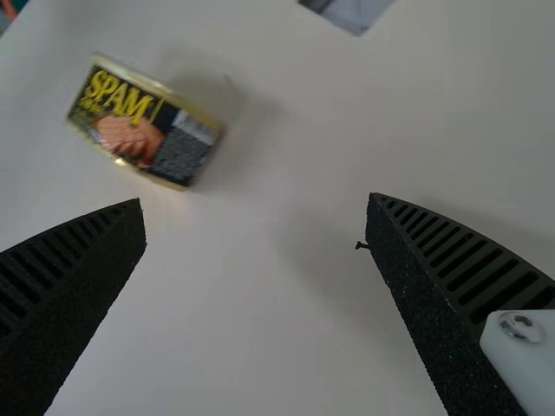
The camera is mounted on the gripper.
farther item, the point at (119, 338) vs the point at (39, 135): point at (39, 135)
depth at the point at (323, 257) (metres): 0.173
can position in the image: (146, 124)
